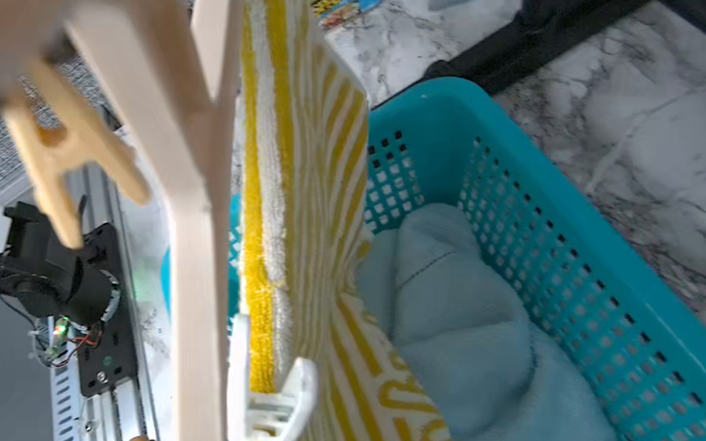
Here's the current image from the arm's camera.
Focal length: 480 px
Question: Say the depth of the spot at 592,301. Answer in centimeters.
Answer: about 32.5 centimeters

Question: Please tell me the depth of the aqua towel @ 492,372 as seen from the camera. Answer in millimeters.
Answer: about 338 millimeters

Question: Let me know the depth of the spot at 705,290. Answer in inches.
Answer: about 15.4 inches

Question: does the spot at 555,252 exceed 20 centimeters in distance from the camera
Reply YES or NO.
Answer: YES

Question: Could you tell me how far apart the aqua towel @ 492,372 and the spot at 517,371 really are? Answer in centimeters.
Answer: about 1.5 centimeters

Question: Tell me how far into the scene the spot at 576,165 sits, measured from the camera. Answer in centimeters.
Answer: about 45.6 centimeters

